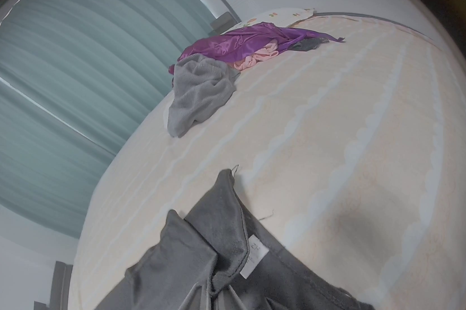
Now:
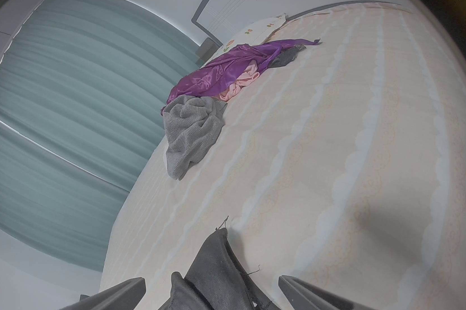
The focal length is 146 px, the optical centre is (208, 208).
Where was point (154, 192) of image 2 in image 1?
[147, 151]
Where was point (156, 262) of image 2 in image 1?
[146, 217]
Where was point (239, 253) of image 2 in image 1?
[248, 201]
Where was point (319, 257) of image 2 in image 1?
[332, 207]
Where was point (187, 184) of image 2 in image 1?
[188, 140]
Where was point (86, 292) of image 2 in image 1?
[61, 258]
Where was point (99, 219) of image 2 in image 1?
[82, 182]
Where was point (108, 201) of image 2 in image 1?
[93, 164]
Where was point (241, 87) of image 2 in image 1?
[257, 60]
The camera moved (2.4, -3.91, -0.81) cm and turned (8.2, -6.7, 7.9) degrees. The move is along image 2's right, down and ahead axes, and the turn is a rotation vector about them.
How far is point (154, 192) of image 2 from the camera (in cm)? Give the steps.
Same point in image 1: (147, 151)
Lens distortion: too large to triangulate
Estimated depth: about 48.5 cm
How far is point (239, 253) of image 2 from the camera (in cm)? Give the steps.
Same point in image 1: (248, 201)
Lens distortion: small
With the camera's turn undone = (248, 201) rotated by (-8.2, 6.7, -7.9) degrees = (267, 215)
Shift in y = 215 - 253 = -38 px
Pixels from centre = 215 - 208 = 7 px
Depth = (focal length * move down - pixels from centre * move ahead) / shift = (146 * (-3.91) - 7 * (-0.81)) / (-38) = (-570.86 - (-5.67)) / (-38) = -565.19 / (-38) = 14.9 cm
